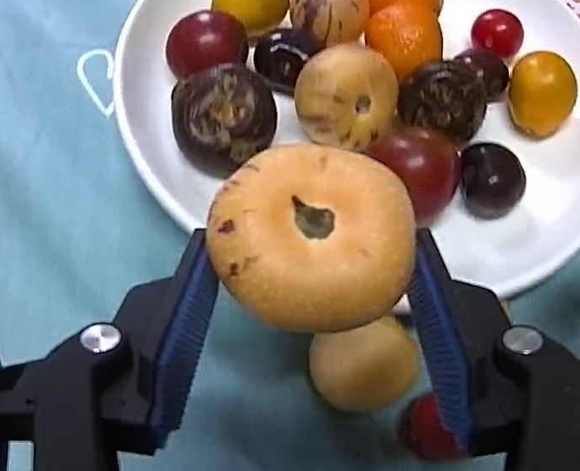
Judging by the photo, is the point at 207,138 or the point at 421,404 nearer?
the point at 421,404

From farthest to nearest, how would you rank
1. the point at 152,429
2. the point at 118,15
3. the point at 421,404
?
the point at 118,15, the point at 421,404, the point at 152,429

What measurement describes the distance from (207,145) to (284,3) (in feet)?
0.310

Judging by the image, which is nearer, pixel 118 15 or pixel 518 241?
pixel 518 241

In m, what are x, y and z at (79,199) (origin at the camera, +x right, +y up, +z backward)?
(-0.096, 0.013, -0.224)

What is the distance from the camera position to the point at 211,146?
20.7 cm

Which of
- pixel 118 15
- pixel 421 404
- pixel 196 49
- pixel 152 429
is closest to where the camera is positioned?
pixel 152 429

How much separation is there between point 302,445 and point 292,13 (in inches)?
7.85

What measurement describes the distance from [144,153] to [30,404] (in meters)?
0.136

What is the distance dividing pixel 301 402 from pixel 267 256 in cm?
10.4

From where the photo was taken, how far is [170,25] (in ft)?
0.815

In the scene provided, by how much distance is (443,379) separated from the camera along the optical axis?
9.0 cm

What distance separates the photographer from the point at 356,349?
17.1cm

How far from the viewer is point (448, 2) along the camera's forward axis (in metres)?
0.286

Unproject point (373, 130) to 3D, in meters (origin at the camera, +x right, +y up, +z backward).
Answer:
(0.036, 0.044, -0.218)

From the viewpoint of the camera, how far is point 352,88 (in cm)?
20.7

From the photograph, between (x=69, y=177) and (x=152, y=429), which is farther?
(x=69, y=177)

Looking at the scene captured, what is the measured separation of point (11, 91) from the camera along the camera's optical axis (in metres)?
0.249

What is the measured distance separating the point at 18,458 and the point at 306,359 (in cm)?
12.0

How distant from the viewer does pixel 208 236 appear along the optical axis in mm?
109

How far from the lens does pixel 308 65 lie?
0.211 metres

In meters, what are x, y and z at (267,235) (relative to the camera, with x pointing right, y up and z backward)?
(-0.005, 0.000, -0.106)

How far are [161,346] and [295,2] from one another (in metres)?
0.209
